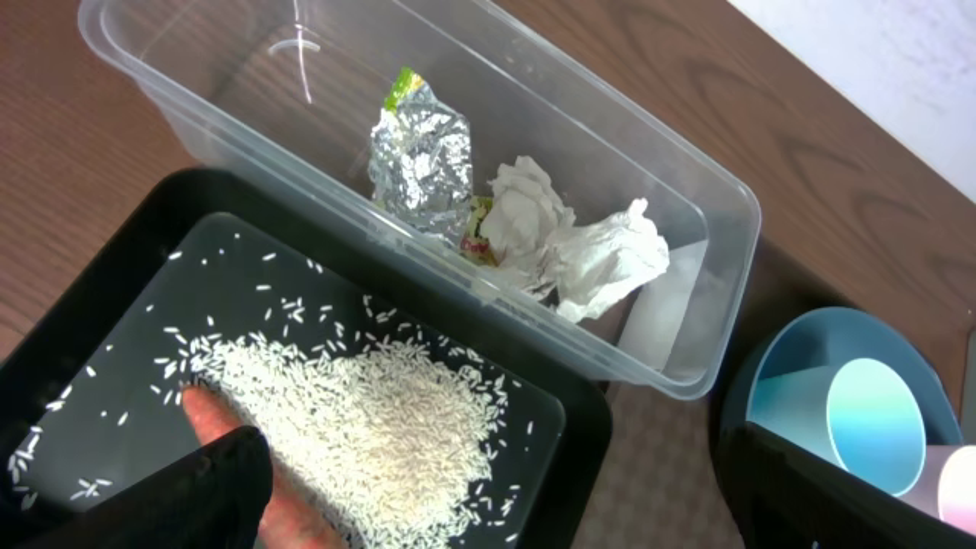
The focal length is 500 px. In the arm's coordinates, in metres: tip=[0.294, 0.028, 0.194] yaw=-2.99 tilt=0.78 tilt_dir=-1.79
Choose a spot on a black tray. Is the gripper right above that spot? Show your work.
Black tray: pixel (199, 205)
Where the gripper would land: (368, 421)
Offset right in the image ≈ -0.099 m
Offset up in the image ≈ 0.111 m
Image right, in the arm's axes = (cos(yaw), sin(yaw)) = (cos(-2.99), sin(-2.99)) = (-0.989, -0.151)
Image up, in the arm's axes = (-sin(yaw), cos(yaw)) = (0.151, -0.989)
Move = offset right * image right + offset up * image up = -0.099 * (-0.989, -0.151) + 0.111 * (0.151, -0.989) = (0.115, -0.095) m
Target = tip + move = (0.294, 0.028) + (0.115, -0.095) = (0.409, -0.067) m
Distance to move = sqrt(0.115^2 + (-0.095)^2) = 0.149 m
Lined up (within 0.02 m)? 0.149 >= 0.02, so no
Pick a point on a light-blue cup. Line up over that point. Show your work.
Light-blue cup: pixel (842, 409)
Where the gripper would land: (368, 421)
Offset right in the image ≈ 0.289 m
Offset up in the image ≈ 0.010 m
Image right, in the arm's axes = (cos(yaw), sin(yaw)) = (cos(-2.99), sin(-2.99)) = (-0.989, -0.151)
Image up, in the arm's axes = (-sin(yaw), cos(yaw)) = (0.151, -0.989)
Move = offset right * image right + offset up * image up = 0.289 * (-0.989, -0.151) + 0.010 * (0.151, -0.989) = (-0.284, -0.054) m
Target = tip + move = (0.294, 0.028) + (-0.284, -0.054) = (0.010, -0.026) m
Distance to move = sqrt((-0.284)^2 + (-0.054)^2) = 0.289 m
Lined up before moving (within 0.02 m)? 0.289 >= 0.02, so no
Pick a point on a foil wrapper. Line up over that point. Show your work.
Foil wrapper: pixel (421, 131)
Where the gripper would land: (368, 421)
Offset right in the image ≈ 0.013 m
Offset up in the image ≈ 0.161 m
Image right, in the arm's axes = (cos(yaw), sin(yaw)) = (cos(-2.99), sin(-2.99)) = (-0.989, -0.151)
Image up, in the arm's axes = (-sin(yaw), cos(yaw)) = (0.151, -0.989)
Move = offset right * image right + offset up * image up = 0.013 * (-0.989, -0.151) + 0.161 * (0.151, -0.989) = (0.011, -0.161) m
Target = tip + move = (0.294, 0.028) + (0.011, -0.161) = (0.305, -0.133) m
Distance to move = sqrt(0.011^2 + (-0.161)^2) = 0.161 m
Lined up before moving (within 0.02 m)? 0.161 >= 0.02, so no
